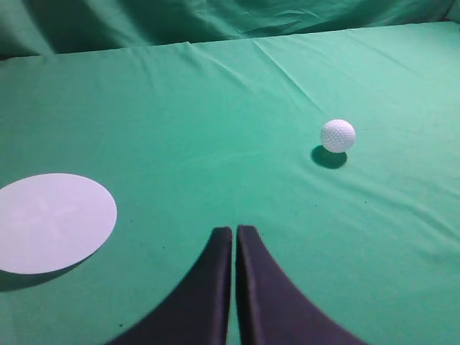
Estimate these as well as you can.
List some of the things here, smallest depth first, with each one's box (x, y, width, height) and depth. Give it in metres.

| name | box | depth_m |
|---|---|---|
| white round plate | [0, 173, 116, 101] | 0.321 |
| white golf ball | [321, 119, 35, 34] | 0.402 |

